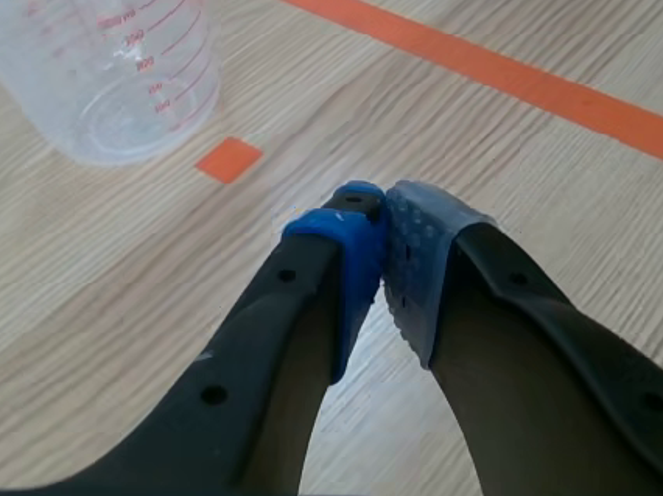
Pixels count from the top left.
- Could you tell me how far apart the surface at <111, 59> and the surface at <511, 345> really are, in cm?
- About 16.7 cm apart.
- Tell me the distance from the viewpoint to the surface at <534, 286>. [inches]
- It's roughly 4.1 in from the lens.
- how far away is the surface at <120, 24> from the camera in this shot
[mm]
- About 194 mm from the camera.
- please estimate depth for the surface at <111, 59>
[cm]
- 20.3 cm or so.
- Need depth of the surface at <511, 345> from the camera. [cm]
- 9.9 cm.
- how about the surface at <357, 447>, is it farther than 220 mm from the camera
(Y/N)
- N.
